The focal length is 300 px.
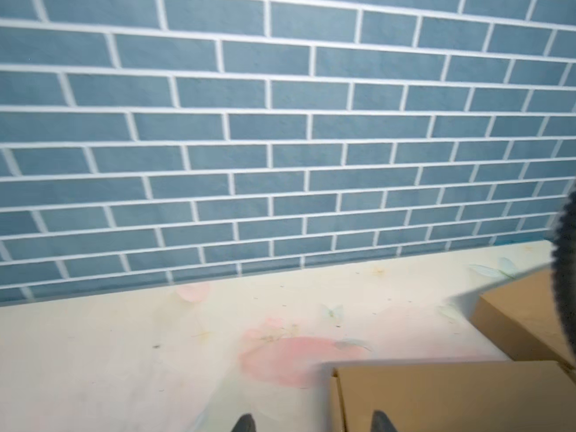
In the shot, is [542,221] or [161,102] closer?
[161,102]

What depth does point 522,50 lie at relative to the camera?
1.637 ft

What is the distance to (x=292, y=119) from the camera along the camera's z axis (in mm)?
476

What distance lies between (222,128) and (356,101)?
0.210m

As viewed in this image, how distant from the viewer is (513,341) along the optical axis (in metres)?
0.373

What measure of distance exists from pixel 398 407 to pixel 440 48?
48.0cm

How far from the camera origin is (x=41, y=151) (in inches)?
17.06

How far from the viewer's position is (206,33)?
0.412 metres

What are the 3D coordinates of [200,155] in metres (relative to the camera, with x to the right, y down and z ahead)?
(-0.131, -0.082, 0.474)

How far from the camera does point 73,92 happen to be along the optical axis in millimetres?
413

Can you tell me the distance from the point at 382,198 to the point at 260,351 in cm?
34.6

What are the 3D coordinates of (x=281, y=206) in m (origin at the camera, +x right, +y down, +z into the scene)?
(-0.010, -0.012, 0.535)

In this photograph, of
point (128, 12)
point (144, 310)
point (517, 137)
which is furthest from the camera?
point (517, 137)

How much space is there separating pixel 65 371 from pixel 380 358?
0.409 metres

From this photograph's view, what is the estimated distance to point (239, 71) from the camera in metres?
0.436

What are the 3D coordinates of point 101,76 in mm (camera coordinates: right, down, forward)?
(-230, -160, 412)

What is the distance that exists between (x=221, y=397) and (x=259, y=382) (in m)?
0.047

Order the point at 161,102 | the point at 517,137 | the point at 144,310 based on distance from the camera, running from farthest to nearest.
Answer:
the point at 517,137 > the point at 144,310 > the point at 161,102

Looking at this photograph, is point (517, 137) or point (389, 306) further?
point (517, 137)

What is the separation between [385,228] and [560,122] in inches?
15.45

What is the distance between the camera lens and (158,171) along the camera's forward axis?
0.473 metres

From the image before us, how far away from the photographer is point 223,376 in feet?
1.199

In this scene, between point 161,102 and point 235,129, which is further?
point 235,129
